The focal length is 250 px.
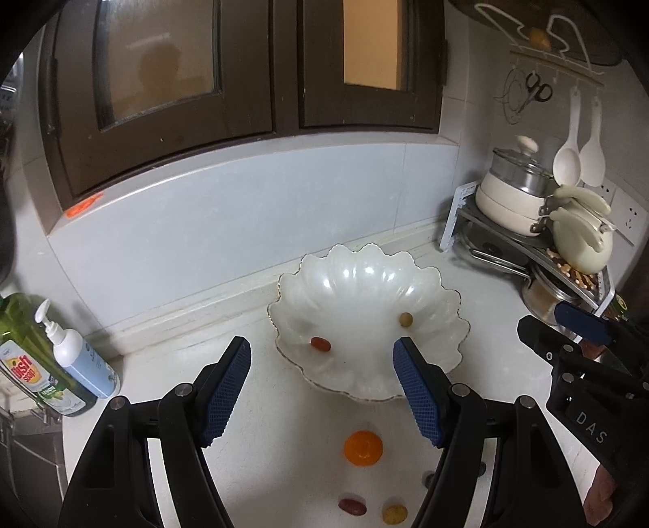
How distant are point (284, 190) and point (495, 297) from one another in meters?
0.465

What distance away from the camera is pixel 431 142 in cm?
42.4

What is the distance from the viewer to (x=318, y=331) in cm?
37.7

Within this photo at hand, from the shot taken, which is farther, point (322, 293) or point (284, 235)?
point (322, 293)

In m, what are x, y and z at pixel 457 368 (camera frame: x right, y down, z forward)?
(0.210, 0.143, 0.327)

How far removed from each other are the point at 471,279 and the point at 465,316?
0.396 ft

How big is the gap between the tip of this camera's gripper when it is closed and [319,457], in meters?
0.214

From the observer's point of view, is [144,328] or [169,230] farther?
[144,328]

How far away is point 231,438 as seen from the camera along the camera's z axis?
0.254 meters

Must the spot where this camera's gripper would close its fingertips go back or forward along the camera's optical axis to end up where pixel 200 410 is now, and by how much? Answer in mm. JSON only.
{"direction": "back", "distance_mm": 70}

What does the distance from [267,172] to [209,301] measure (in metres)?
0.221

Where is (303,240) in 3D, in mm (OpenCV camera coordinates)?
(-31, -58, 412)

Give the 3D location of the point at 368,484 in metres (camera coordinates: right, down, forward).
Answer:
(0.053, 0.243, 0.211)

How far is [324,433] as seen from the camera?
0.872ft

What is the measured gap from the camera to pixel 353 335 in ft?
1.228

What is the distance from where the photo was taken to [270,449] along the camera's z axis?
0.247 m

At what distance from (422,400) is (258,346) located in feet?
1.071

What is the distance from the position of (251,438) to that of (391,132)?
0.568 meters

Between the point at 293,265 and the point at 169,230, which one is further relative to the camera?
the point at 293,265

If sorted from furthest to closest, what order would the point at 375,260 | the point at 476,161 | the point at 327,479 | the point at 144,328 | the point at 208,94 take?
the point at 476,161, the point at 375,260, the point at 144,328, the point at 208,94, the point at 327,479

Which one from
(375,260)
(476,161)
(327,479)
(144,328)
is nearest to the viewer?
(327,479)

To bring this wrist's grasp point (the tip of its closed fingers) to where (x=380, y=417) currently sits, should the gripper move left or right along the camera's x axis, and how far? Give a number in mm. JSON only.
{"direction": "right", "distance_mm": 76}

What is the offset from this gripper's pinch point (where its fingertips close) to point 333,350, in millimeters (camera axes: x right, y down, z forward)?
(16, 75, 222)

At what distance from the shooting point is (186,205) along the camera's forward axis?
278 millimetres

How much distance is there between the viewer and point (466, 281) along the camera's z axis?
476mm

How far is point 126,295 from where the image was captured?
0.295 meters

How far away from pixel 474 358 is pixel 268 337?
1.105 feet
